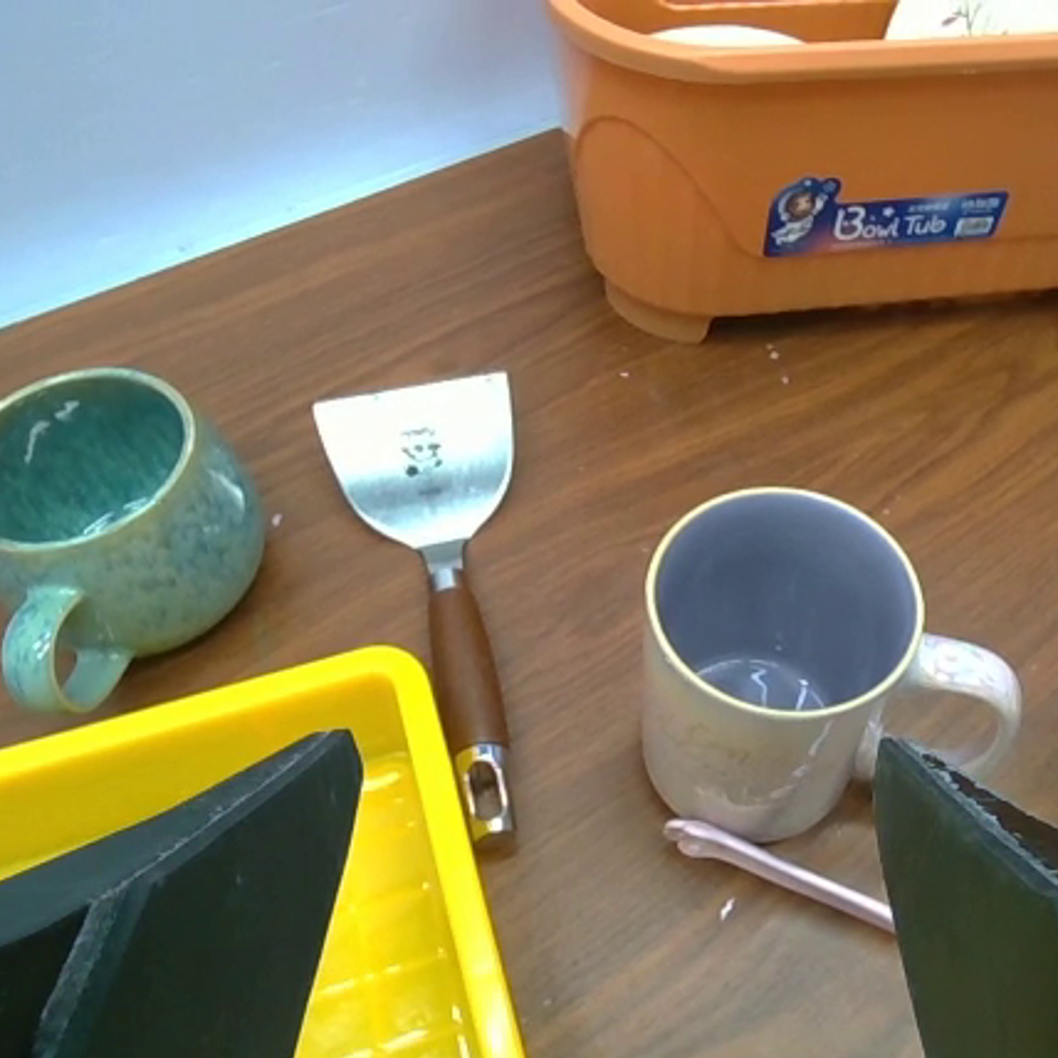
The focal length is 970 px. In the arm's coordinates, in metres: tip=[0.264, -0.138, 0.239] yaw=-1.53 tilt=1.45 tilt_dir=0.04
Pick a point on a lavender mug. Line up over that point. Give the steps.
Lavender mug: pixel (779, 656)
Spot straight below the gripper: (635, 1040)
Gap right in the image ≈ 0.058 m
Gap up in the image ≈ 0.140 m
Image right, in the arm's axes = (cos(yaw), sin(yaw)) = (cos(-1.53), sin(-1.53)) = (0.041, -0.999)
Image up, in the arm's axes = (-sin(yaw), cos(yaw)) = (0.999, 0.041)
Move = gap right × image right + gap up × image up = 0.058 × (0.041, -0.999) + 0.140 × (0.999, 0.041) = (0.142, -0.052) m
New position = tip + move = (0.264, -0.138) + (0.142, -0.052) = (0.406, -0.190) m
Distance to move = √(0.142² + (-0.052)²) = 0.151 m
Lined up already (within 0.02 m)? 0.151 ≥ 0.02, so no
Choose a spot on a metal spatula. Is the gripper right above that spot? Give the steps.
Metal spatula: pixel (423, 483)
Spot straight below the gripper: (635, 1040)
Gap right in the image ≈ -0.100 m
Gap up in the image ≈ 0.237 m
Image right, in the arm's axes = (cos(yaw), sin(yaw)) = (cos(-1.53), sin(-1.53)) = (0.041, -0.999)
Image up, in the arm's axes = (-sin(yaw), cos(yaw)) = (0.999, 0.041)
Move = gap right × image right + gap up × image up = -0.100 × (0.041, -0.999) + 0.237 × (0.999, 0.041) = (0.233, 0.110) m
New position = tip + move = (0.264, -0.138) + (0.233, 0.110) = (0.497, -0.028) m
Distance to move = √(0.233² + 0.110²) = 0.258 m
Lined up (within 0.02 m)? 0.258 ≥ 0.02, so no
